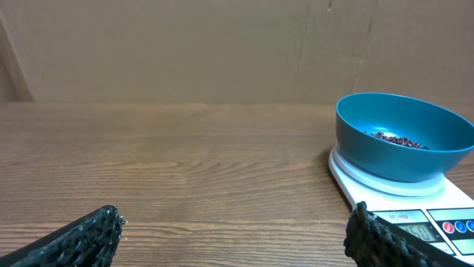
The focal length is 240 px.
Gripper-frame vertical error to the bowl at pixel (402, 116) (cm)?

7.2 cm down.

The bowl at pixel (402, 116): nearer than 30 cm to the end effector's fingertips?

No.

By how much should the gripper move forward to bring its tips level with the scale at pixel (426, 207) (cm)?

15.3 cm.

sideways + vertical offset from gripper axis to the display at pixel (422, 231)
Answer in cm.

20.9 cm to the right; 14.4 cm down.

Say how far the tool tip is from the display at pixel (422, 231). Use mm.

282 mm.

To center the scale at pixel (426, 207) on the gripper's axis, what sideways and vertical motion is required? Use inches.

9.2 in to the right; 5.4 in down.

